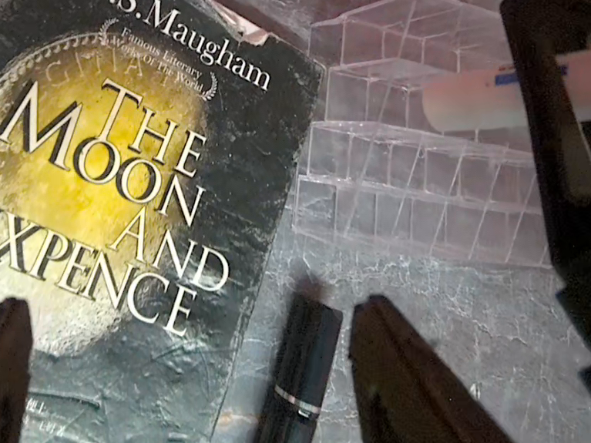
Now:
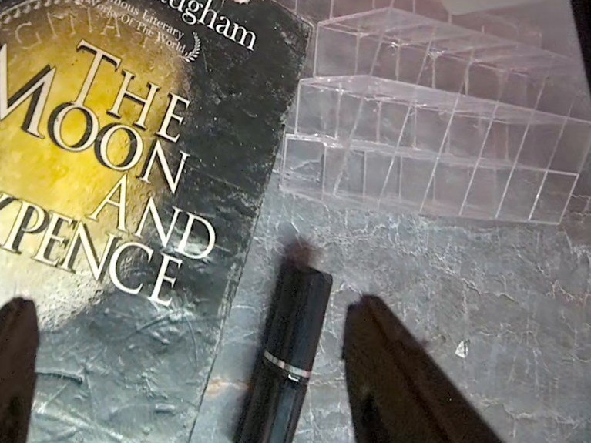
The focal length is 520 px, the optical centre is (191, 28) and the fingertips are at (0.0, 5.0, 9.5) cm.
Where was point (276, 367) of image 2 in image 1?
[287, 402]
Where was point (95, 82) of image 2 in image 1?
[118, 118]
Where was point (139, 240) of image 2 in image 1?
[155, 271]
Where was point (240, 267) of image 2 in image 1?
[252, 301]
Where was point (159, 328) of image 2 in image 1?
[173, 358]
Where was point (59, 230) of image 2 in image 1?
[81, 259]
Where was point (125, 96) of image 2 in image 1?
[146, 132]
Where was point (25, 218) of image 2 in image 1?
[50, 246]
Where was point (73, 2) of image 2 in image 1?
[99, 43]
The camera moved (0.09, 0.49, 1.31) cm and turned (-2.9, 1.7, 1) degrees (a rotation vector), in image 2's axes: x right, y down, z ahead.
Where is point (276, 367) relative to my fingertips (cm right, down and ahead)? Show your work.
In image 1: (287, 402)
Lens distortion: small
Without the rotation = (287, 402) rotated by (2.9, -1.7, -1) degrees = (274, 360)
Disparity in y = 360 - 367 = -7 px, too small to triangulate
Depth by eye ≈ 21.4 cm
Right of the camera ≈ 3.5 cm
Down from the camera ≈ 13.1 cm
From the fingertips = (right, down, depth) - fingertips = (3.5, 13.1, 21.4) - (0.0, 5.0, 9.5) = (3.5, 8.1, 11.9) cm
If I closed now, would that point be between the fingertips? no
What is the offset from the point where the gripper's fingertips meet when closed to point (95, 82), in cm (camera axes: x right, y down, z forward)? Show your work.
In image 1: (118, 118)
Lens distortion: small, but non-square pixels can throw off triangulation
Depth by eye ≈ 18.9 cm
Right of the camera ≈ -3.5 cm
Down from the camera ≈ 1.8 cm
From the fingertips = (right, down, depth) - fingertips = (-3.5, 1.8, 18.9) - (0.0, 5.0, 9.5) = (-3.5, -3.2, 9.4) cm
If I closed now, would that point be between the fingertips? no
